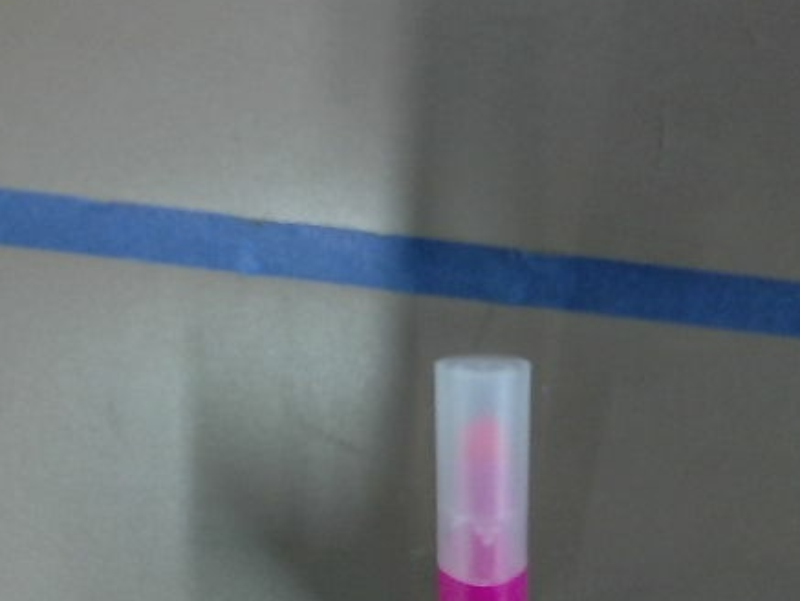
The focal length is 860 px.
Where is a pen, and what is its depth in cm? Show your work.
Pixel: (480, 391)
Endpoints: (440, 590), (526, 590)
Apparent size = 526 - 440 = 86 px
True size ~ 1.5 cm
Depth = focal length * true size / apparent size = 860 * 1.5 / 86 = 15.0 cm
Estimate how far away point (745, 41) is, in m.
0.145
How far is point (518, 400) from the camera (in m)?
0.142
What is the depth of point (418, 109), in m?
0.148
